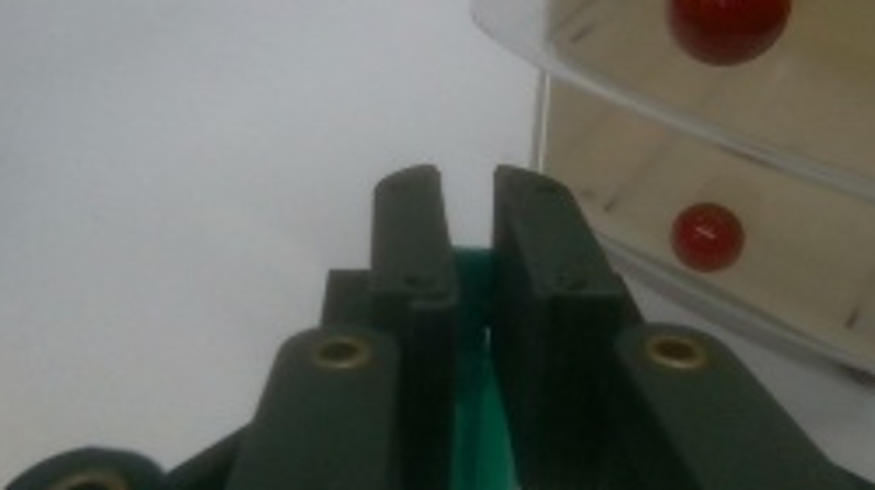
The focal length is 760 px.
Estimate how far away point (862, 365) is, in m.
0.202
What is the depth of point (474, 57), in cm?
35.6
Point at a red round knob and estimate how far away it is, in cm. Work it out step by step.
Pixel: (729, 5)
Edge pixels: (670, 5), (789, 5)
Size in the image = 789 - 670 = 119 px
Real size: about 1.6 cm
Distance from the camera = focal length * real size / size in the image = 760 * 1.6 / 119 = 10.2 cm
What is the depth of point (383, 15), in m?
0.387
